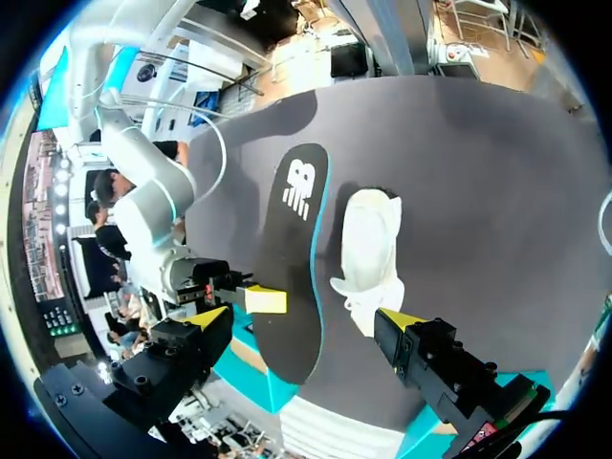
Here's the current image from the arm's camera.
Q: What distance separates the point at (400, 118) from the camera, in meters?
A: The point at (400, 118) is at a depth of 0.323 m.
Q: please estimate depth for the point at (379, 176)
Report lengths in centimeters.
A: The distance between the lens and the point at (379, 176) is 36.6 cm.
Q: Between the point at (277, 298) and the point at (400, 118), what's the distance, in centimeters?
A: Straight-line distance, the point at (277, 298) to the point at (400, 118): 39.1 cm.
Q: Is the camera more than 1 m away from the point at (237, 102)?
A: yep
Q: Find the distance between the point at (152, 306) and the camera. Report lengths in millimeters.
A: The camera sees the point at (152, 306) at a depth of 1521 mm.
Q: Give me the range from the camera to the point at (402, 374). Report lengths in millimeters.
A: From the lens, the point at (402, 374) is about 66 mm away.
